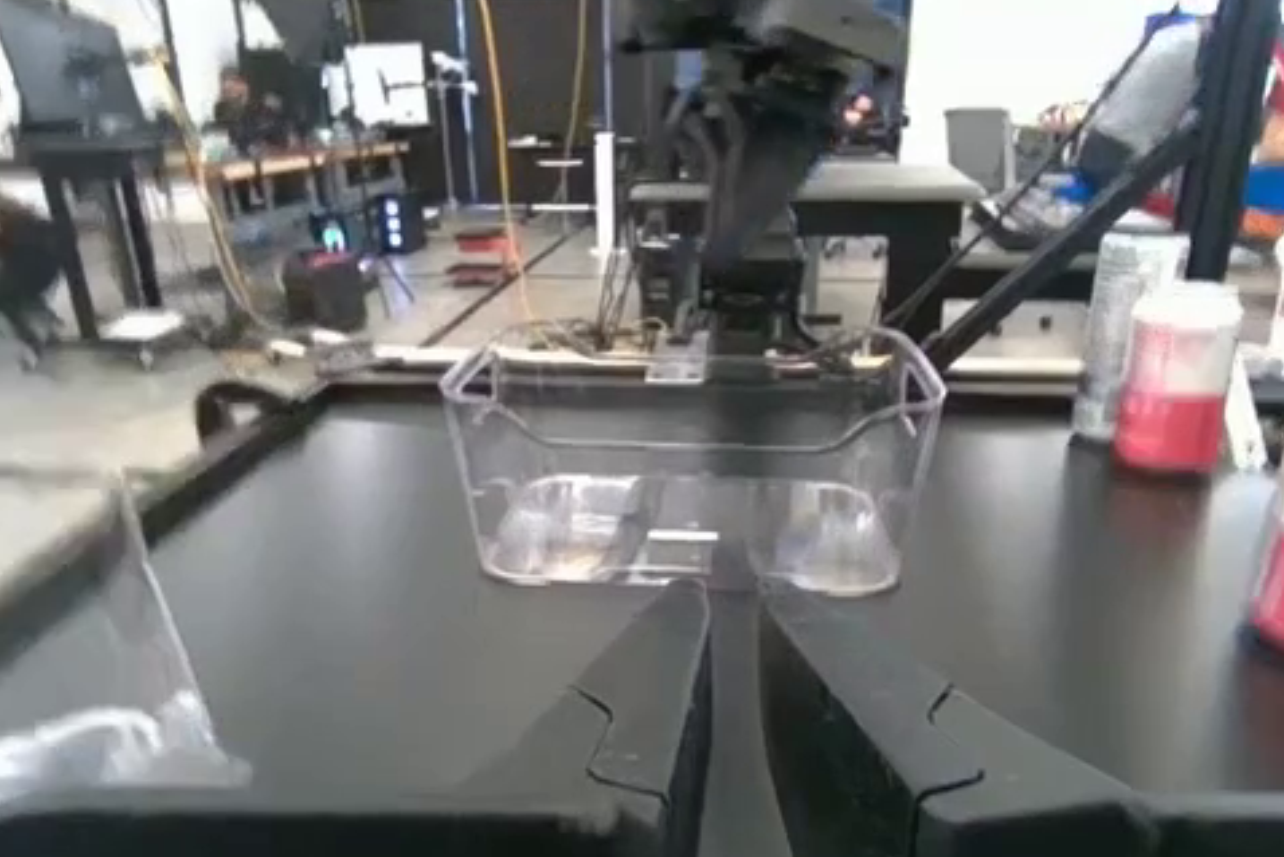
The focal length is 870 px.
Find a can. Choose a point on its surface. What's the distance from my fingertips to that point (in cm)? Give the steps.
Where the fingertips would meet: at (746, 617), depth ≈ 11.0 cm
Can: at (1169, 433), depth ≈ 60.4 cm
Forward = object depth − fingertip depth = 60.4 − 11.0 = 49.4 cm
Right of the fingertips ≈ 34.2 cm
Down from the fingertips ≈ -4.1 cm
Total distance = √(forward² + right² + down²) = √(49.4² + 34.2² + (-4.1)²) = 60.2 cm
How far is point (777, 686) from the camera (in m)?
0.099
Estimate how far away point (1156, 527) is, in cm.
55.1
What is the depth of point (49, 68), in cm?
324.2
